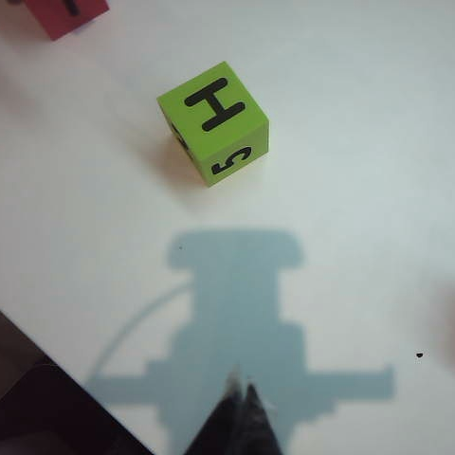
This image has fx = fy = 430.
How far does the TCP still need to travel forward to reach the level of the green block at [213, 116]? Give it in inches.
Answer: Around 7.9 inches.
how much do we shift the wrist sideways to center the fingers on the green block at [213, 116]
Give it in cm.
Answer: Left: 3.8 centimeters.
